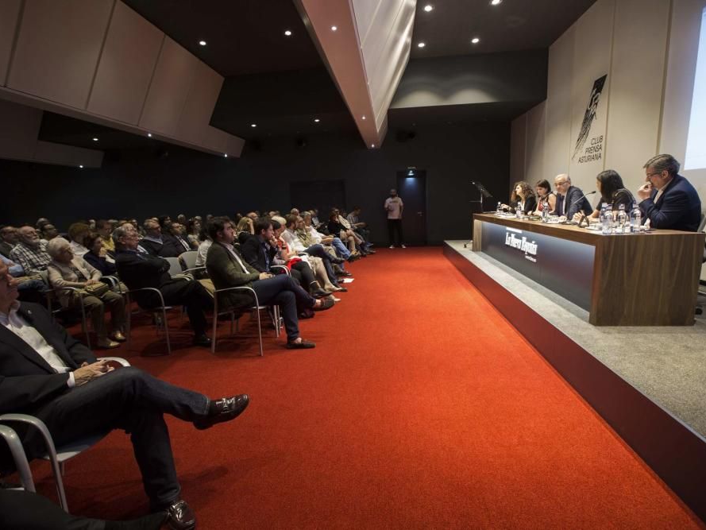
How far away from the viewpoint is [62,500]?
1267 millimetres

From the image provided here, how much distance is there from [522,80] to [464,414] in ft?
25.7

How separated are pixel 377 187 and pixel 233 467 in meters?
9.66

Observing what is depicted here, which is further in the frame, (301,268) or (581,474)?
(301,268)

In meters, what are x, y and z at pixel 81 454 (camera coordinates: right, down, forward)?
(-1.49, 1.04, 2.00)

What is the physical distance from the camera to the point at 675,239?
247 centimetres

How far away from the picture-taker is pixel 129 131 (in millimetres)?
6772

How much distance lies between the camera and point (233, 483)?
1.73 metres

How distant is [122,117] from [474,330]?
20.4 ft

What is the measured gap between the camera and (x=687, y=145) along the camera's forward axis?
4.28 m

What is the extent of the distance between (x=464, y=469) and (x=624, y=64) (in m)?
6.06

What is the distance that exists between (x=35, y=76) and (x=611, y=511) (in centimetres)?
643

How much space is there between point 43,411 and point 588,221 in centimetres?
413

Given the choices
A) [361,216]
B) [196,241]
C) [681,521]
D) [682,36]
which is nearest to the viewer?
[681,521]

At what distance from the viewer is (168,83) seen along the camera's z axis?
667 centimetres

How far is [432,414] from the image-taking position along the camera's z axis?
2244 mm

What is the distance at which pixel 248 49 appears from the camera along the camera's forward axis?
6754 mm

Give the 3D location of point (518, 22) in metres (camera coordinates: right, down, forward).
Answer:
(2.86, -4.19, 6.48)

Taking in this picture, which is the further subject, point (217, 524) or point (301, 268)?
point (301, 268)

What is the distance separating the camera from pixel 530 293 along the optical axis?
12.5 feet

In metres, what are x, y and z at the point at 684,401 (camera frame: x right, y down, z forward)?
(1.51, 0.62, 1.72)

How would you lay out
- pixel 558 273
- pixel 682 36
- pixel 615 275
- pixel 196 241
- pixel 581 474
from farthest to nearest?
pixel 196 241, pixel 682 36, pixel 558 273, pixel 615 275, pixel 581 474

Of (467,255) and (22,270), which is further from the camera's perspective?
(467,255)
